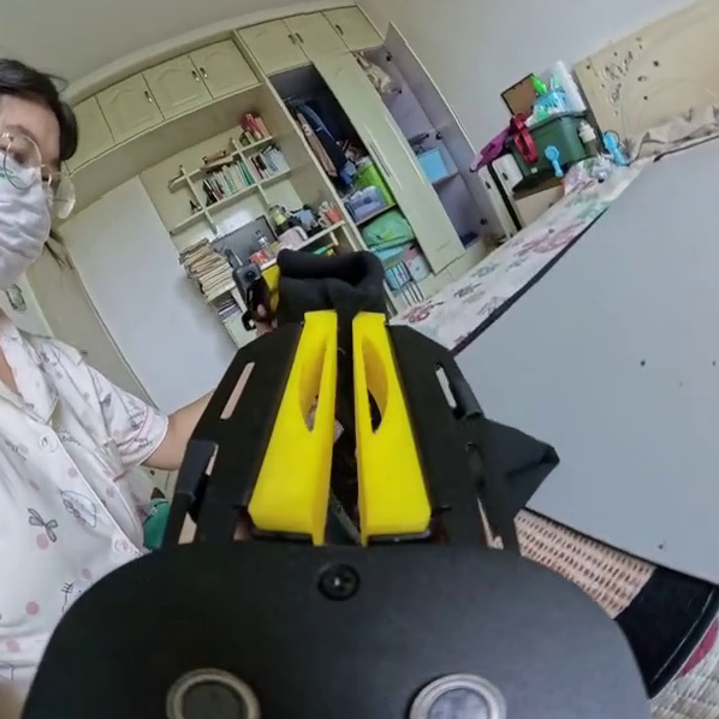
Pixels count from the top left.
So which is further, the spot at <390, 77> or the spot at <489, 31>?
spot at <390, 77>
